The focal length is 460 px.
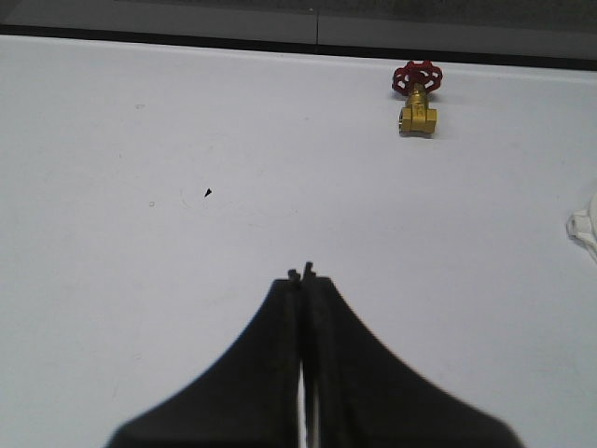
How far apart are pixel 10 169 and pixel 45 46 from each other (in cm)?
21.0

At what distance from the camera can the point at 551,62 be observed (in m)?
0.55

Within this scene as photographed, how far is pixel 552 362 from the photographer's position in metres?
0.33

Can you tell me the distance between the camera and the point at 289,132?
0.48m

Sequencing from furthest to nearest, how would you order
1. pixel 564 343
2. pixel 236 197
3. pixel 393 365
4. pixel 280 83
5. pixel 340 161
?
pixel 280 83 → pixel 340 161 → pixel 236 197 → pixel 564 343 → pixel 393 365

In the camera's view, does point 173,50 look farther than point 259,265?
Yes

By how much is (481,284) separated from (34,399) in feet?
1.11

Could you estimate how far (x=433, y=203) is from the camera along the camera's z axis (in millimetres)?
421

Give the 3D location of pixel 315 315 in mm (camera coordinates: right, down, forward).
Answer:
(3, 23, 96)

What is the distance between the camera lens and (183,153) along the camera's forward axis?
1.513 ft

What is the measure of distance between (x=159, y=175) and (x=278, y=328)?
1.238 feet

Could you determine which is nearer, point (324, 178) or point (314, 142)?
point (324, 178)

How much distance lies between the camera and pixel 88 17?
575 mm

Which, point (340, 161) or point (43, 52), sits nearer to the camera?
point (340, 161)

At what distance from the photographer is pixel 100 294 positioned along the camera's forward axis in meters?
0.36

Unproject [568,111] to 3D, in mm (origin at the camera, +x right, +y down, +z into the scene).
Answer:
(290, -99, 497)

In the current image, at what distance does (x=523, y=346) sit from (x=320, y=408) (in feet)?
1.04

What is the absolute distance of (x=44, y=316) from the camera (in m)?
0.35

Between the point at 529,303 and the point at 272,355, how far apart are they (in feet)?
1.10

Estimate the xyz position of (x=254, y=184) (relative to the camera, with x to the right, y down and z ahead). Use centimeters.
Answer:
(-4.3, -1.8, 43.6)

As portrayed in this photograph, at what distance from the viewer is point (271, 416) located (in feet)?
0.20

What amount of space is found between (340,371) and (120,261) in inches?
13.64

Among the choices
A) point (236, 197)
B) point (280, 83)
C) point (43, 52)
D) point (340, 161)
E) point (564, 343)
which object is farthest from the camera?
point (43, 52)
